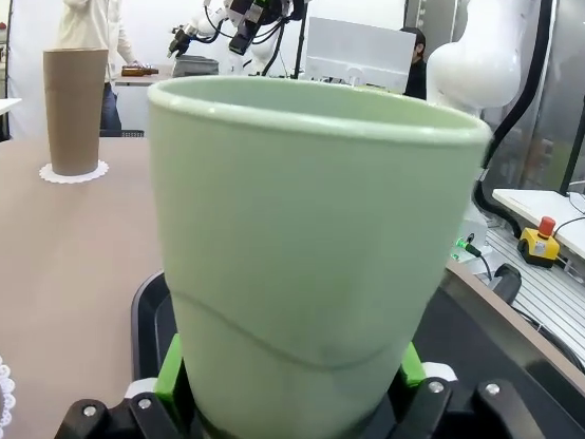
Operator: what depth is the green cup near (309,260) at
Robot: 6.2 centimeters.
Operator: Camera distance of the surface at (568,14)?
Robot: 199.1 centimeters.
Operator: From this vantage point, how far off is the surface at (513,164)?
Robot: 274.8 centimeters.
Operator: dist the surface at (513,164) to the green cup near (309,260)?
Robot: 326.6 centimeters.
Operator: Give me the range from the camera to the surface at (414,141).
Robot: 5.4 centimeters.
